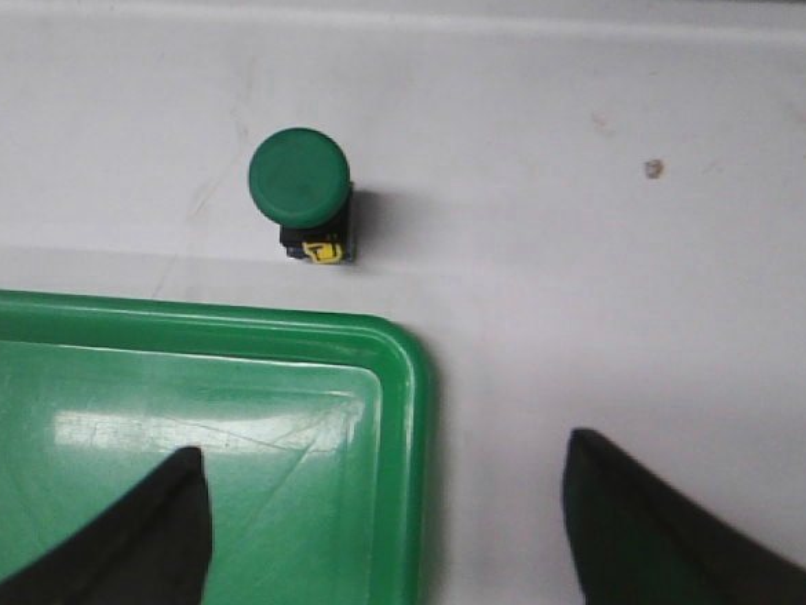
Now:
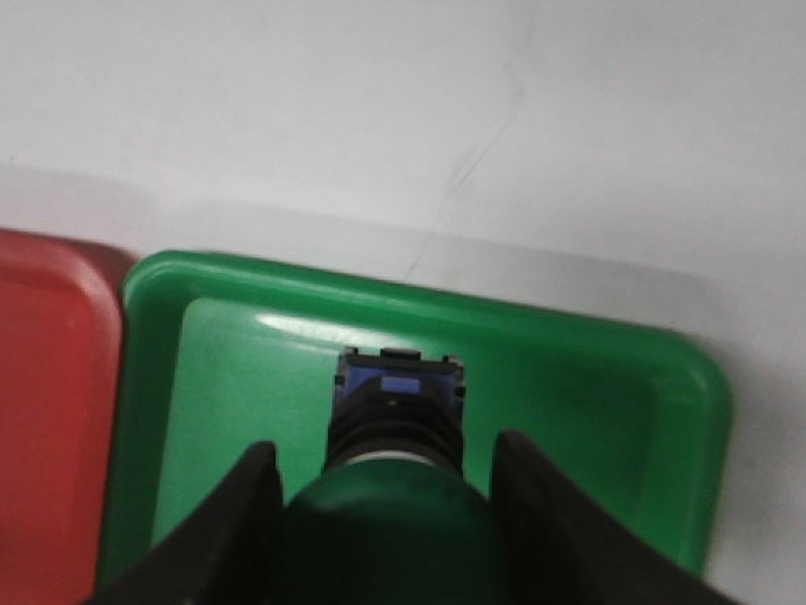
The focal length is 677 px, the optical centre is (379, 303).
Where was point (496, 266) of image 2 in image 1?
[233, 280]
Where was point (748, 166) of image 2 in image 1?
[433, 180]
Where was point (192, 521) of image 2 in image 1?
on the gripper
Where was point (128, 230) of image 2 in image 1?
out of view
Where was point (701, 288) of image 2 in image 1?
[408, 283]
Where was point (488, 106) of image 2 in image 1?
[219, 148]
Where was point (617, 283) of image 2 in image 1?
[338, 284]
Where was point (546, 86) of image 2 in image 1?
[265, 129]
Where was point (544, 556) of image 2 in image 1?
on the gripper
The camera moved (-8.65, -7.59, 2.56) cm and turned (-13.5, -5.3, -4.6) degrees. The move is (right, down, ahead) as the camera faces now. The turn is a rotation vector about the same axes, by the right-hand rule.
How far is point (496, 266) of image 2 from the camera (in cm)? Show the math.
In image 1: (233, 280)
Lens distortion: small
With the camera's turn undone = (233, 280) rotated by (13.5, 5.3, 4.6) degrees = (302, 108)
Parallax in x = 302 - 496 = -194 px
Pixels from centre = 302 - 379 = -77 px
Depth = (focal length * move right - pixels from centre * move ahead) / parallax = (677 * (-8.65) - (-77) * 2.56) / (-194) = (-5856.05 - (-197.12)) / (-194) = -5658.93 / (-194) = 29.2 cm
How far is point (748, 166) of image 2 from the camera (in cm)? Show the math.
In image 1: (433, 180)
Lens distortion: small
With the camera's turn undone = (433, 180) rotated by (13.5, 5.3, 4.6) degrees = (521, 10)
Parallax in x = 521 - 748 = -227 px
Pixels from centre = 521 - 379 = 142 px
Depth = (focal length * move right - pixels from centre * move ahead) / parallax = (677 * (-8.65) - 142 * 2.56) / (-227) = (-5856.05 - 363.52) / (-227) = -6219.57 / (-227) = 27.4 cm
